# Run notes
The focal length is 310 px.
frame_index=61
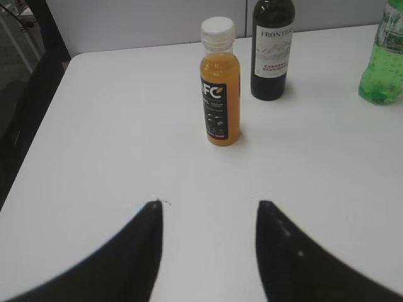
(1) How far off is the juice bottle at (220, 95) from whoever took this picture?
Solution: 0.400 meters.
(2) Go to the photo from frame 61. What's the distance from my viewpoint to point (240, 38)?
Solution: 0.709 meters.
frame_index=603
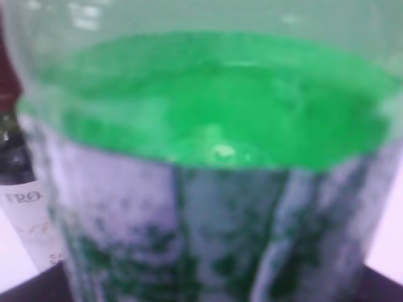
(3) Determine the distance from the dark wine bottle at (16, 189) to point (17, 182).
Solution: 0.004 meters.
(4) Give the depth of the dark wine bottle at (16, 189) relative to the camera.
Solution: 0.190 meters.
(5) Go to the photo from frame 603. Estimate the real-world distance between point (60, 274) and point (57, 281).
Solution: 0.003 meters.
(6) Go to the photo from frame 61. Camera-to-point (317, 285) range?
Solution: 0.067 meters.
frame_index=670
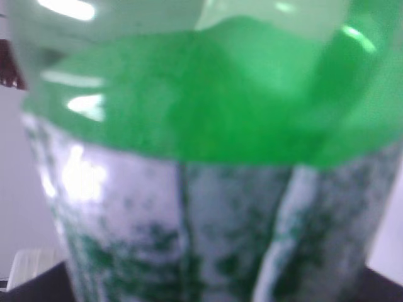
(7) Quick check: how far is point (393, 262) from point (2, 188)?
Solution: 0.495 meters.
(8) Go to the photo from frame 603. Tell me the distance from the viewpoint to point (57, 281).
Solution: 0.068 meters.
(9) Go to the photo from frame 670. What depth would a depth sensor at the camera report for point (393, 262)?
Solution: 0.162 meters.
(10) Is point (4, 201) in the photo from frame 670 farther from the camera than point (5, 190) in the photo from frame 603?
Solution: Yep.
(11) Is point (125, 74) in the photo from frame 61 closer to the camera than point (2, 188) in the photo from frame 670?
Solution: Nope.
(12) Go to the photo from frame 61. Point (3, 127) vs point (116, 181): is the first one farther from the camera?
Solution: Yep.
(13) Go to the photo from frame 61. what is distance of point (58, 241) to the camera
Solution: 0.382 meters.
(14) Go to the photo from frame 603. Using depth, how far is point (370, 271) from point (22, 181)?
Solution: 0.192 meters.
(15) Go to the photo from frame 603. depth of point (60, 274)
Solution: 0.071 meters.
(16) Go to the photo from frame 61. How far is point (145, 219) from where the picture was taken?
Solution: 0.100 meters.
